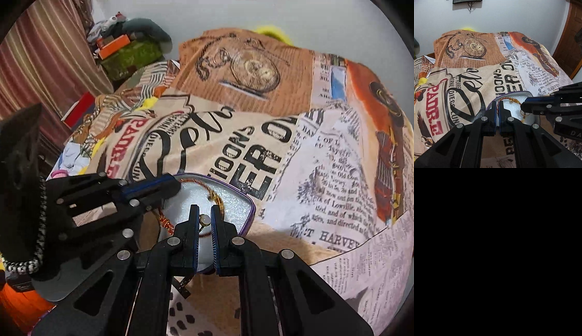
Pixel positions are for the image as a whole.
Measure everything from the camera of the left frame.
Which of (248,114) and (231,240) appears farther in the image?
(248,114)

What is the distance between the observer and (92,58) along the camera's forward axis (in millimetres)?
987

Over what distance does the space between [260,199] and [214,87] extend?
28.8 centimetres

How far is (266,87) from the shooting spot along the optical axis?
1.052 ft

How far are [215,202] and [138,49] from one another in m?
1.519

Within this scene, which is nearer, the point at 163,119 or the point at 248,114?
the point at 163,119

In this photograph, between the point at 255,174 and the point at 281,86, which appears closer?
the point at 255,174

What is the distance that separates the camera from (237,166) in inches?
7.03

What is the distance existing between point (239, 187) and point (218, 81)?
280 mm

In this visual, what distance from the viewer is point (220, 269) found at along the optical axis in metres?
0.066

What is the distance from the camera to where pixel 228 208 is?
14.3 cm

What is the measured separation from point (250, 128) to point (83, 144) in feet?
2.377

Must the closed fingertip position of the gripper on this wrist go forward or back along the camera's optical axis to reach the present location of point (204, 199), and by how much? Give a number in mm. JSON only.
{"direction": "forward", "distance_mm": 25}

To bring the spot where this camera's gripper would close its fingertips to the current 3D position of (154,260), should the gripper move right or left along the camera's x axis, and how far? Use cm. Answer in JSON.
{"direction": "left", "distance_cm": 2.3}

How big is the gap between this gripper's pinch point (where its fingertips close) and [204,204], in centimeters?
2.3

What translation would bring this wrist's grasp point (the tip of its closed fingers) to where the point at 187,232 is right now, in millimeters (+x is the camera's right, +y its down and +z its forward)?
(-9, 0, -40)

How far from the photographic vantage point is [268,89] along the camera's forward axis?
1.049 ft

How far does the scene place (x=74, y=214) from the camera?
0.101 m

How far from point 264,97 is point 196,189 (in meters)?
0.286

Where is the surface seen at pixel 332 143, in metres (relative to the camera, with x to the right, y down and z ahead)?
(0.177, -0.038, 0.160)

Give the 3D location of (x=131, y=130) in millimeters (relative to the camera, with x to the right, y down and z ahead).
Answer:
(-117, -69, 244)

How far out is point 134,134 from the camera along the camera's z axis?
0.761 ft

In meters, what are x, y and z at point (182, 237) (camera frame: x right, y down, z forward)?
(-0.011, 0.038, 0.085)

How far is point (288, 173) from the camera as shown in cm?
16.1

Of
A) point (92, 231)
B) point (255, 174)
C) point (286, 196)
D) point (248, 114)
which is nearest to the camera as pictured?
point (92, 231)

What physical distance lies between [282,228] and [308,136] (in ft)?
0.428

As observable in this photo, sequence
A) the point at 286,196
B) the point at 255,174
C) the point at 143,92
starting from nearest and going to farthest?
the point at 286,196, the point at 255,174, the point at 143,92
